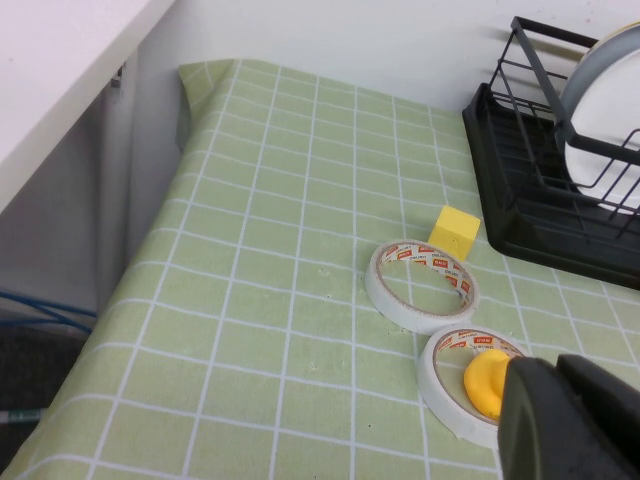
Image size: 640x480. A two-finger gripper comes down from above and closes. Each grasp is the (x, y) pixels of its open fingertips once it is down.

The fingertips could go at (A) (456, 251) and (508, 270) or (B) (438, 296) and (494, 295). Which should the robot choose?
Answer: B

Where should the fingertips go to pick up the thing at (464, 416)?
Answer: [[440, 296], [496, 321]]

